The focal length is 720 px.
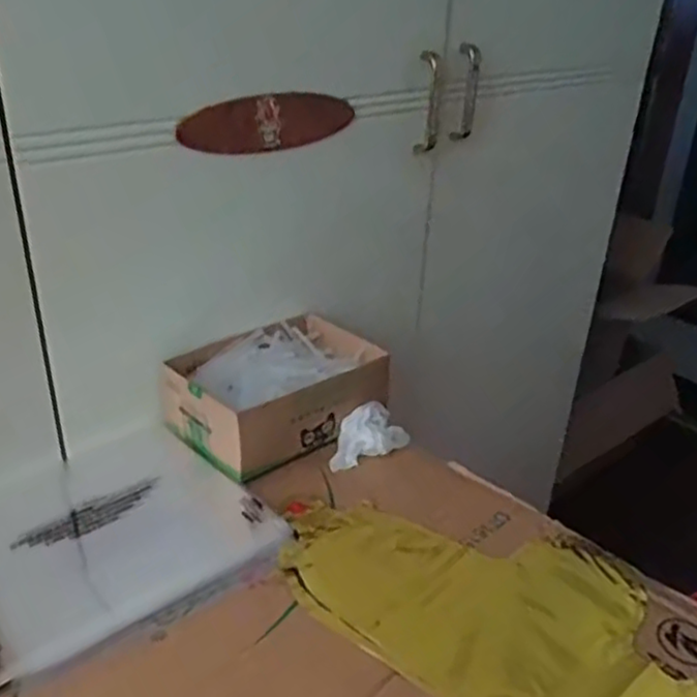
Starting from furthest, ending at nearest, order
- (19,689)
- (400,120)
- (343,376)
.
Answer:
(400,120) → (343,376) → (19,689)

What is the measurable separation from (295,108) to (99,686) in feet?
1.66

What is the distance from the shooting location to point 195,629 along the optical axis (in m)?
0.48

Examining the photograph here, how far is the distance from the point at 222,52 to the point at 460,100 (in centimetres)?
29.9

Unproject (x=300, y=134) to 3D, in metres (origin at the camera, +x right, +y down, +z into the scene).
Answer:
(-0.046, -0.206, 0.700)

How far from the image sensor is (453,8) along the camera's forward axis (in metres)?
0.78

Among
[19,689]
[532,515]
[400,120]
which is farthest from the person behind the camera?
[400,120]

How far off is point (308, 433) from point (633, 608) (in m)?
0.30

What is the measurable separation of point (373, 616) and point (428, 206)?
1.696 ft

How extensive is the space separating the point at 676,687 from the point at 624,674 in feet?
0.11

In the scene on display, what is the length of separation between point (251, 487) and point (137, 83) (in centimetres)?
57.6

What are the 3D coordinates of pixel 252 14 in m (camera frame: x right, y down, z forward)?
(-0.114, -0.397, 0.862)

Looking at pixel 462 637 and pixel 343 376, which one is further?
pixel 343 376

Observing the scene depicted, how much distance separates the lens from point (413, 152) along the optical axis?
0.82m

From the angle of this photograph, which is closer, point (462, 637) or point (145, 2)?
point (462, 637)

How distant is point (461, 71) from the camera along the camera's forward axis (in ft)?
2.65

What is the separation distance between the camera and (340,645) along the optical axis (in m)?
0.48

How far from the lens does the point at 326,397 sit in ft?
2.18

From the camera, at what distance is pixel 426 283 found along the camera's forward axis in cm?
94.6

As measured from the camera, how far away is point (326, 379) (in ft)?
2.19

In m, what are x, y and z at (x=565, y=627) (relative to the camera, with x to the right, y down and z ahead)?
(0.146, 0.188, 0.490)

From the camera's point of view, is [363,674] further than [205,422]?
No

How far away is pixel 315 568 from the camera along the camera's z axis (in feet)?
1.77
